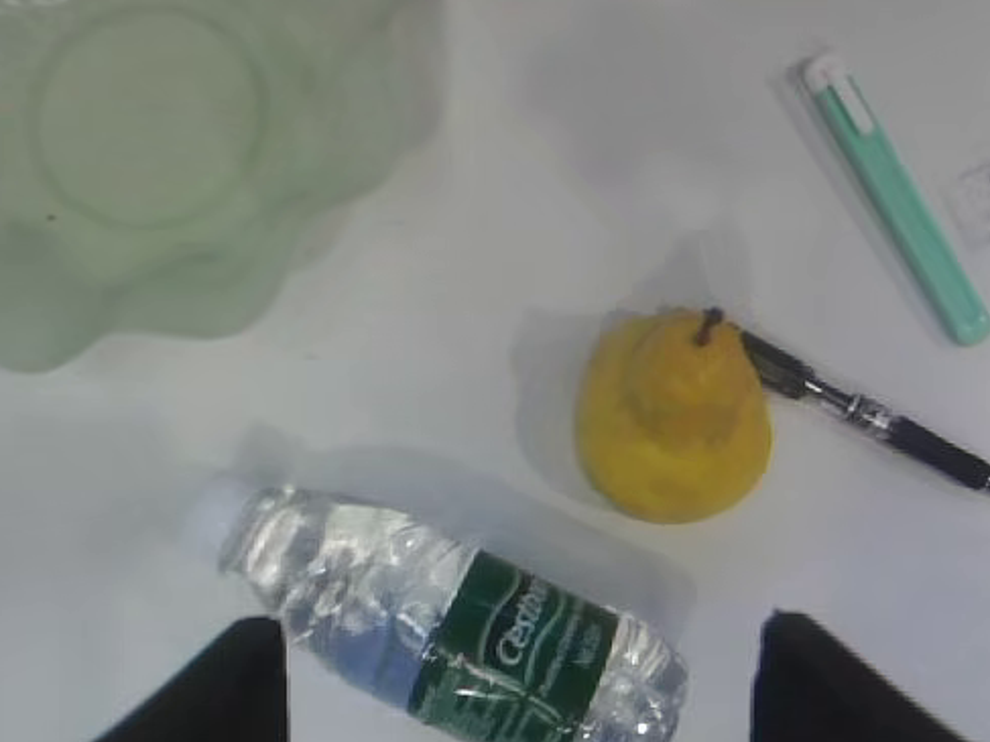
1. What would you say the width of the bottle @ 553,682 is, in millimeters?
57mm
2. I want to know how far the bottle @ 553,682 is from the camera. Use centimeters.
31.2cm
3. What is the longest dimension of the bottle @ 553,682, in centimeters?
18.9cm
